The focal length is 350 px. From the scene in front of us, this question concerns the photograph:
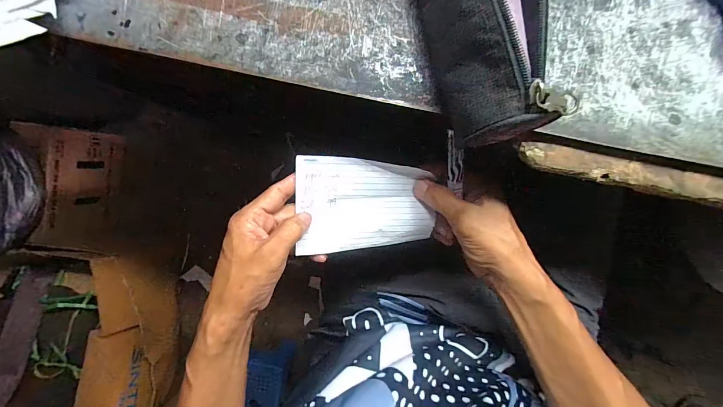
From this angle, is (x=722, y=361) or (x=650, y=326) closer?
(x=722, y=361)

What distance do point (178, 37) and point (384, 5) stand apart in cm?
17.0

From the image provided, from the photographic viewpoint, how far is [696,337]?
3.741ft

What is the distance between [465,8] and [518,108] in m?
0.065

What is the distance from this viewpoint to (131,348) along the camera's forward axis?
1.021 metres

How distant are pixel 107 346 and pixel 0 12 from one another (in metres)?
0.946

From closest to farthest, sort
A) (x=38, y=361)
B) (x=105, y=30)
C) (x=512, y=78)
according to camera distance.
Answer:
(x=512, y=78) < (x=105, y=30) < (x=38, y=361)

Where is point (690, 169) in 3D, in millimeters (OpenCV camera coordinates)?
(237, -24, 249)

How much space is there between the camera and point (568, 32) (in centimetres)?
25.8

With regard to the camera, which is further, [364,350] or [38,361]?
[38,361]

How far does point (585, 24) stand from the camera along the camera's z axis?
0.840ft

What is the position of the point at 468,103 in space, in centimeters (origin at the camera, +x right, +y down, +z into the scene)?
(6.6, -6.1, 21.2)

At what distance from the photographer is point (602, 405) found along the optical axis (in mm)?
285

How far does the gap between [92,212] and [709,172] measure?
58.03 inches

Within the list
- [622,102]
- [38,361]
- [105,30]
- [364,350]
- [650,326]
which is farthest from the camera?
[650,326]

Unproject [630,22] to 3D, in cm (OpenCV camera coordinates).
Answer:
(19.6, -13.2, 25.2)

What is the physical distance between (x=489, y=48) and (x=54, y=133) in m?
1.276

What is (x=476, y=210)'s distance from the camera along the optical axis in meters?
0.305

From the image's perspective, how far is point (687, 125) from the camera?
0.800 feet

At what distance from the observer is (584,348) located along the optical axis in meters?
0.293

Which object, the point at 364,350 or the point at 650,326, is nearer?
the point at 364,350

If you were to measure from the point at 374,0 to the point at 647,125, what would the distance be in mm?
222

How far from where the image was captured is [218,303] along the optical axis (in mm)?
288
